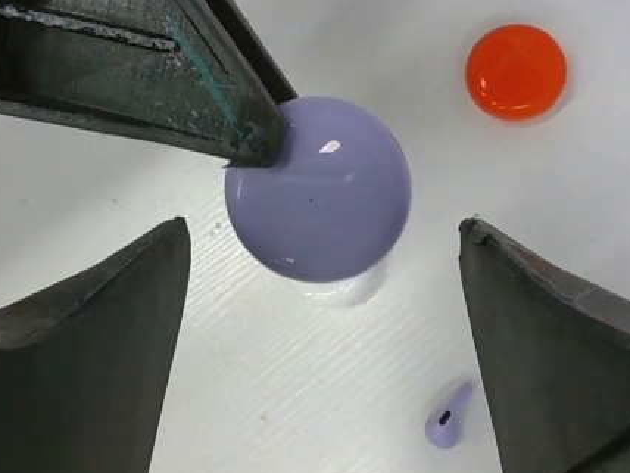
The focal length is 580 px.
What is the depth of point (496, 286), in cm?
11.8
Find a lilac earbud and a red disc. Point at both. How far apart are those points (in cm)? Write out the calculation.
Lilac earbud: pixel (443, 428), depth ≈ 27.0 cm
Red disc: pixel (515, 68), depth ≈ 28.5 cm
Difference across the image ≈ 17.6 cm
Depth difference = 28.5 - 27.0 = 1.5 cm
Straight-line distance = √(difference across the image² + depth difference²) = √(17.6² + 1.5²) = 17.7 cm
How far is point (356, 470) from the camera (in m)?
0.287
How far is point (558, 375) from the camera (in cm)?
8.7
